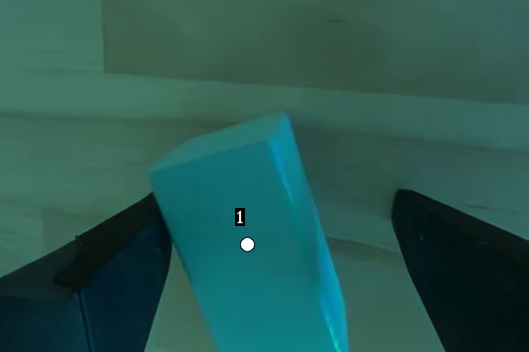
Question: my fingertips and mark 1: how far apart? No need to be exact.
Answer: Roughly 0.02 meters

